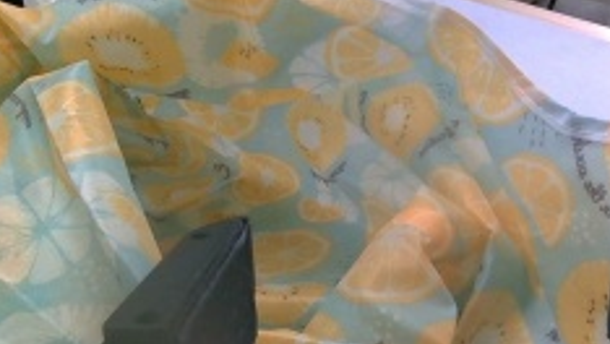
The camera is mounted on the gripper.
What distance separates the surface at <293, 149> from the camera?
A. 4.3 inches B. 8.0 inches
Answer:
B.
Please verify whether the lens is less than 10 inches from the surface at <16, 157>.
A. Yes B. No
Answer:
A.
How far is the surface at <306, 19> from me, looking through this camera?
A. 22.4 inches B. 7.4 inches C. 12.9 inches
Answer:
B.
